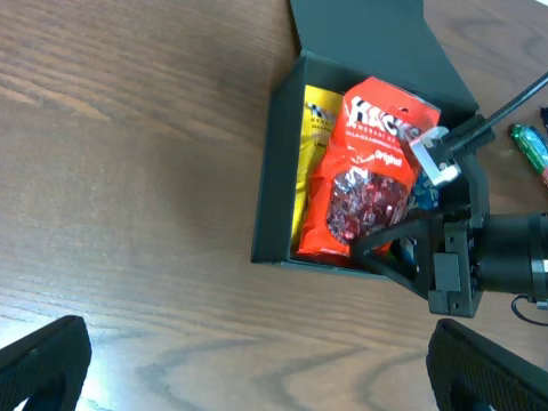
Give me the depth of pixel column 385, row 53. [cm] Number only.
38.2
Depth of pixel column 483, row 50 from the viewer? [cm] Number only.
52.8
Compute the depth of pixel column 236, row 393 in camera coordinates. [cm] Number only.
33.5
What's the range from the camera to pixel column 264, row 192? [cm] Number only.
36.4
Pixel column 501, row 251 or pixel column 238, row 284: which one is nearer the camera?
pixel column 501, row 251
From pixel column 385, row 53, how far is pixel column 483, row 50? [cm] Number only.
23.9
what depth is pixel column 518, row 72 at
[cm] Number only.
54.7
